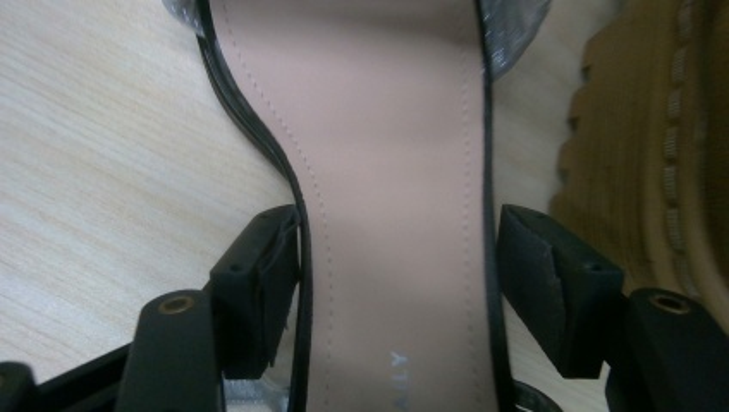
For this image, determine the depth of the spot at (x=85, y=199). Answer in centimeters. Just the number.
11.6

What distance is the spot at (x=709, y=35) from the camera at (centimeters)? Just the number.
8.1

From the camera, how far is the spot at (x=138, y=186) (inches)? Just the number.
4.6

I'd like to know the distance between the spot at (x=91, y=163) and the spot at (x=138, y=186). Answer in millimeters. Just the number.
16

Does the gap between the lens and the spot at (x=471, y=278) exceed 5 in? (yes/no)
No.

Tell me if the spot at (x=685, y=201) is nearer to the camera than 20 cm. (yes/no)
Yes.

